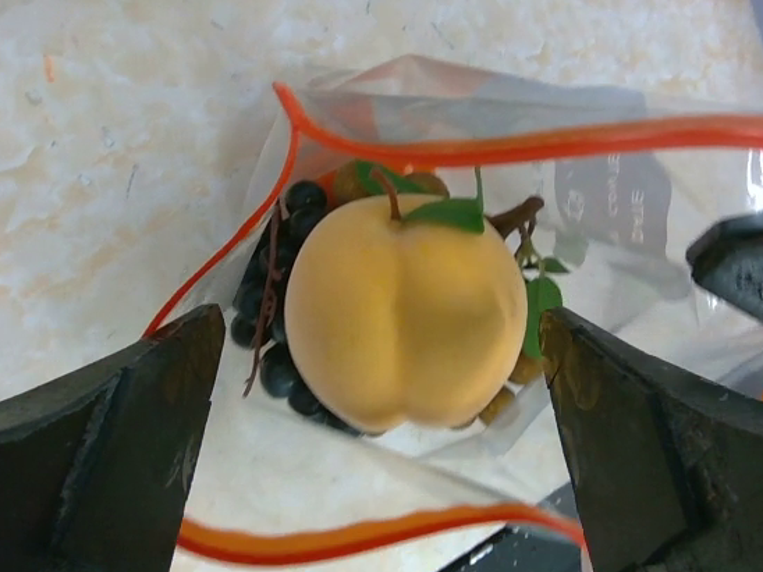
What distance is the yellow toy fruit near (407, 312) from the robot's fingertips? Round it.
3 cm
